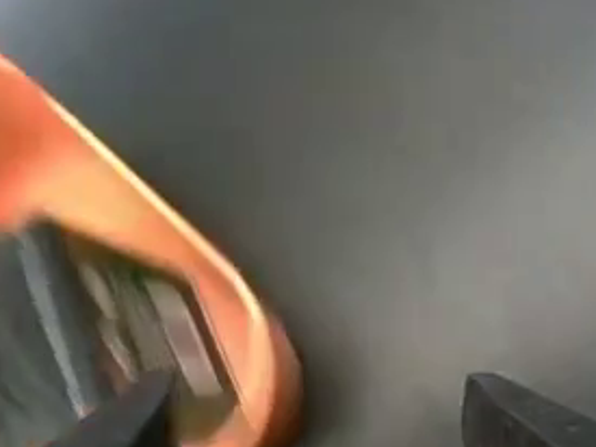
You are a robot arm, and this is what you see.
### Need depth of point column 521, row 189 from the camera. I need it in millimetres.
About 208 mm

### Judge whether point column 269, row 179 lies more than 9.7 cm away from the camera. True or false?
True

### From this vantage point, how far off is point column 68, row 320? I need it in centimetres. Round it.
About 14 cm

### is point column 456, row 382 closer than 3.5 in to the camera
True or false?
False

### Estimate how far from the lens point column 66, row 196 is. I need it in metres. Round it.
About 0.25 m

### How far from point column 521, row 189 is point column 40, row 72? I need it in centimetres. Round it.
About 18 cm

